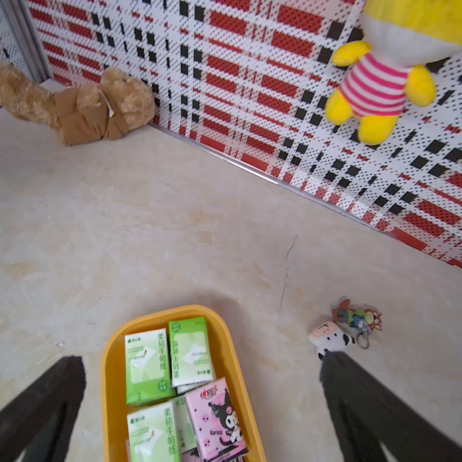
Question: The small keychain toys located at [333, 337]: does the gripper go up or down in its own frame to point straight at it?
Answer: Move the gripper down.

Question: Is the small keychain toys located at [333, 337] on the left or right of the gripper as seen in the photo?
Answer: Should be right.

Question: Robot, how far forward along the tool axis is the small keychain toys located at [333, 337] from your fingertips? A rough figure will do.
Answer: Close to 22 cm.

